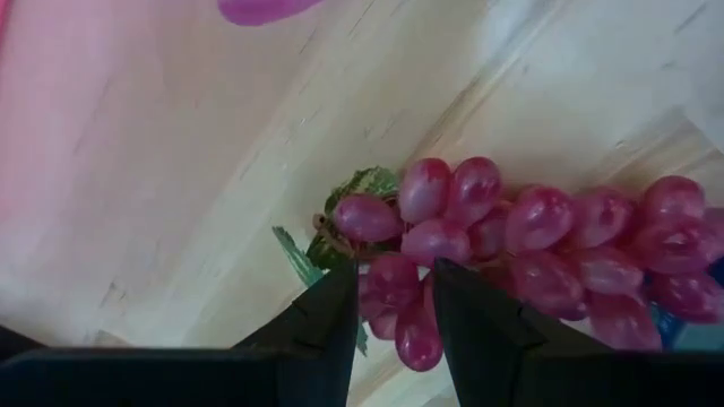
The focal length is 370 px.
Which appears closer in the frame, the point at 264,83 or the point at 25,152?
the point at 264,83

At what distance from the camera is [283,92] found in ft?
0.44

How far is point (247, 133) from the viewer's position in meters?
0.14

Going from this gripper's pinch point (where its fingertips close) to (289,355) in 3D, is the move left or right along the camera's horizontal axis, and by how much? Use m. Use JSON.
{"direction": "left", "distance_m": 0.018}

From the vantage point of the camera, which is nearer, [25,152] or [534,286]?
[534,286]

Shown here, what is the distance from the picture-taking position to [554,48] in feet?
0.39

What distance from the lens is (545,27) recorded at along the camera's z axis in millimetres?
117

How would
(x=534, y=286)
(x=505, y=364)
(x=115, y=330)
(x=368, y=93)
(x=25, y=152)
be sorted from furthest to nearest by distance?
(x=115, y=330) → (x=25, y=152) → (x=368, y=93) → (x=534, y=286) → (x=505, y=364)

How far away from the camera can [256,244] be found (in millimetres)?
166

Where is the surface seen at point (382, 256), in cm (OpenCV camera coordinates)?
(0.6, 1.7, 12.4)

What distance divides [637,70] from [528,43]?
0.04m

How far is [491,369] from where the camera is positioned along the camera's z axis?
2.76 inches

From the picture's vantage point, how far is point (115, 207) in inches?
6.38

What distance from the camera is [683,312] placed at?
0.386 feet

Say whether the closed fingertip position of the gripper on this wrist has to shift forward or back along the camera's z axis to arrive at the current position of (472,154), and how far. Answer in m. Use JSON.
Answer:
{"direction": "forward", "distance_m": 0.029}

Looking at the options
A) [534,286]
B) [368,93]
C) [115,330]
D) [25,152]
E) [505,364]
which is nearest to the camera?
[505,364]

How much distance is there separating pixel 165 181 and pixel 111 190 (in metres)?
0.03

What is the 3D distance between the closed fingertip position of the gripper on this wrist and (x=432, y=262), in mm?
12

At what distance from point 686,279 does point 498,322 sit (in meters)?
0.09

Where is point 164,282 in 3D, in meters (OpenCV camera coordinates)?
(-0.100, 0.037, 0.181)

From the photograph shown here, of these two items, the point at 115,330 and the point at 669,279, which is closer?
the point at 669,279

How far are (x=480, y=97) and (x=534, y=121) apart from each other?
22 mm

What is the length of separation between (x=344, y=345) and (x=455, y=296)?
0.03 m

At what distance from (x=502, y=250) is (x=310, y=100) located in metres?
0.09

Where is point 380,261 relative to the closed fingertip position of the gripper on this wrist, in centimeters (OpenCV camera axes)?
(-0.5, -0.1, 1.2)

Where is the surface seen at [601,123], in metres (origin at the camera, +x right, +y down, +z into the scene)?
(0.084, -0.030, 0.130)

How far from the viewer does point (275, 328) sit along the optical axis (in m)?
0.06
